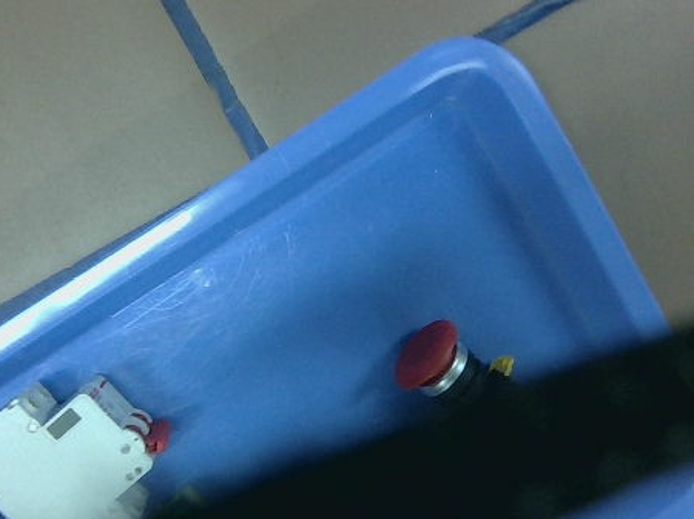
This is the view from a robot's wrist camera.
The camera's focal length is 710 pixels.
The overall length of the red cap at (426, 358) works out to 1.5 inches.
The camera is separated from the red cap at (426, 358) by 13.0 inches.
